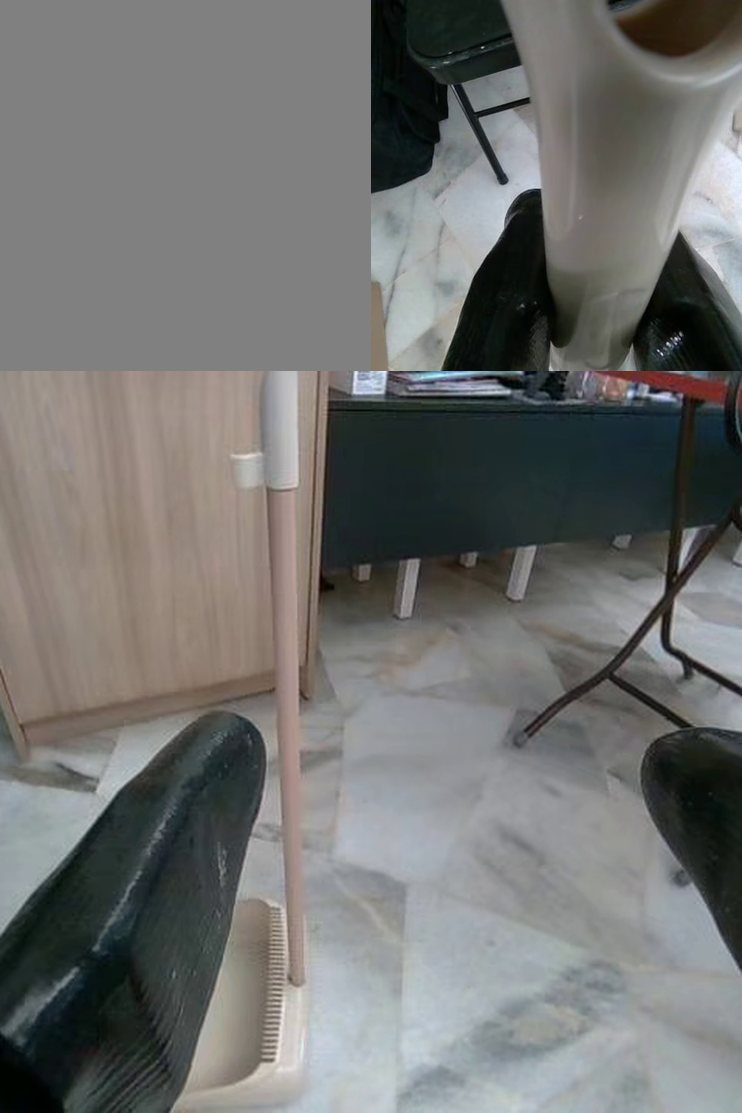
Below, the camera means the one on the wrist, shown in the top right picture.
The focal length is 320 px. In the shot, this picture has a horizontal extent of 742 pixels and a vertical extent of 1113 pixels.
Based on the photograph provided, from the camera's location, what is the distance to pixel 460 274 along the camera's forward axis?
756mm

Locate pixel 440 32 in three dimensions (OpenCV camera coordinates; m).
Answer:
(-0.161, -0.211, 0.428)

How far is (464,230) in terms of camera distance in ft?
2.577

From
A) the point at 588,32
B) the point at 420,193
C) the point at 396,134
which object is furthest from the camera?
the point at 420,193

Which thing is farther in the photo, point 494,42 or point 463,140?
point 463,140

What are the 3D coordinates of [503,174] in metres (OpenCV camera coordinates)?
(-0.134, -0.027, 0.775)

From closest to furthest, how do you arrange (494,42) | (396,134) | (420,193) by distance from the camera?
(494,42), (396,134), (420,193)

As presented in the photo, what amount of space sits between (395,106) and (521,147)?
302mm

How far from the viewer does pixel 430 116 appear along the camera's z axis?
0.766 metres

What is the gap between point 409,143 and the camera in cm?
77.6

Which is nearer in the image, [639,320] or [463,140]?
[639,320]

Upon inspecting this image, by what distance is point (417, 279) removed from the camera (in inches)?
30.62

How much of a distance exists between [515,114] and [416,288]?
1.682 ft

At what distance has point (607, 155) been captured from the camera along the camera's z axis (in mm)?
54

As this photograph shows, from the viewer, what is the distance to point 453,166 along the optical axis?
0.843 metres

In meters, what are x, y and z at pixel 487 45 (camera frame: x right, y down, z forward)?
(-0.092, -0.187, 0.413)

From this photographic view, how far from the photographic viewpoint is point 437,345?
722mm

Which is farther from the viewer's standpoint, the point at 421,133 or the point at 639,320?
the point at 421,133

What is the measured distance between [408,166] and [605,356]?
88.2cm

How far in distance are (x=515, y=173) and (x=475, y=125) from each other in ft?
0.516

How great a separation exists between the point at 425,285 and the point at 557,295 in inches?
31.89

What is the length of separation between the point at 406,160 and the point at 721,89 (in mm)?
881

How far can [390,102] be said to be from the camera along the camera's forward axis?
0.666 metres
